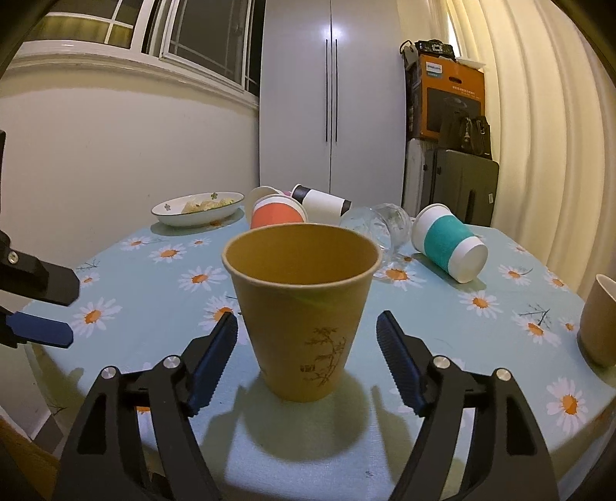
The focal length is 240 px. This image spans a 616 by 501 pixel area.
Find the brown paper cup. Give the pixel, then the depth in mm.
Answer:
(302, 308), 80 mm

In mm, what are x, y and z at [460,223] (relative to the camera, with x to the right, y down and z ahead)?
(190, -40, 242)

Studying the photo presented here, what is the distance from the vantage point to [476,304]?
0.195 meters

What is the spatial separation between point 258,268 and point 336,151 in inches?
60.69

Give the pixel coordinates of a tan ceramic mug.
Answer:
[599, 324]

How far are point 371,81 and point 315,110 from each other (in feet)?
1.451

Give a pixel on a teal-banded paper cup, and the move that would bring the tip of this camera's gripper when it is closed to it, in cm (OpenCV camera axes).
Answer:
[451,241], offset (16.4, -5.4, 10.2)

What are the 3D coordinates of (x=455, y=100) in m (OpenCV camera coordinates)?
(0.862, -0.890, 0.925)

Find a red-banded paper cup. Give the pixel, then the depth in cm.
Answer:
(275, 212), 26.0 cm

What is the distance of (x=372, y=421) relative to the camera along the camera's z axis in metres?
0.103

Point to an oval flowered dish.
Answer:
(198, 210)

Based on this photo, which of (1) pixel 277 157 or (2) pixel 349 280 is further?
(1) pixel 277 157

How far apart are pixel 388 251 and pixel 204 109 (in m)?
1.080

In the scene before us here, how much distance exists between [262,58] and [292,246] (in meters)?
1.828

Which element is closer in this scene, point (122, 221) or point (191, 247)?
point (191, 247)

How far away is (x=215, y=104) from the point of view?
3.140 feet

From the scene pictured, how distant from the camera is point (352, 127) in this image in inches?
54.46

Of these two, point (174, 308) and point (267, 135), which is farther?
point (267, 135)

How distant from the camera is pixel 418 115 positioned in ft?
3.620

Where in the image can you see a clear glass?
(379,227)

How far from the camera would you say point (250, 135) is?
1432 millimetres

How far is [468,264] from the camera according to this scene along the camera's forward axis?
0.219 m

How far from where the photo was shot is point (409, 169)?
54.90 inches
